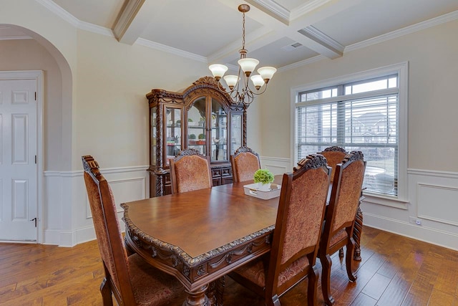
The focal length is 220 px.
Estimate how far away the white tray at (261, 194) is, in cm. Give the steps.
Edge pixels: (243, 191), (280, 191)
True size ≈ 33.3 cm
Apparent size = 280 - 243 = 37 px
Distance from the camera = focal length × true size / apparent size = 220 × 33.3 / 37 = 198.0 cm
